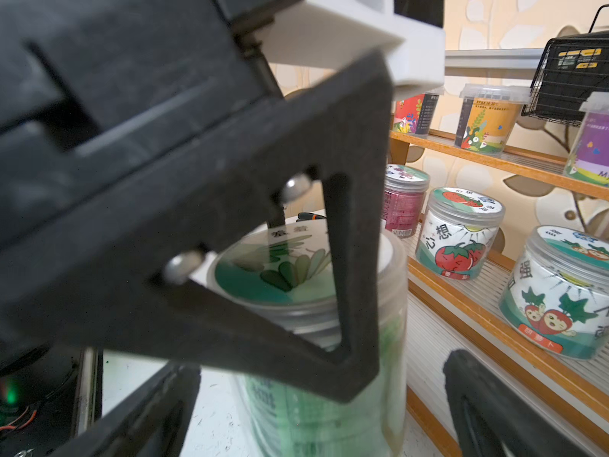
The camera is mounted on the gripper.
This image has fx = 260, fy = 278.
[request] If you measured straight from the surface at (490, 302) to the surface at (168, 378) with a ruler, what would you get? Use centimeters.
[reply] 32.4 centimeters
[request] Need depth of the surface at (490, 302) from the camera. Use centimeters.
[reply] 28.1 centimeters
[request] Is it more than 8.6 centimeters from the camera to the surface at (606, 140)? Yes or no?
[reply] Yes
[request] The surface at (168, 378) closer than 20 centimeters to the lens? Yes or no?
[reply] Yes
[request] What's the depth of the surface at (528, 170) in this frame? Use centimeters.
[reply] 22.5 centimeters
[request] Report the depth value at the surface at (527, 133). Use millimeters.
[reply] 458 millimeters
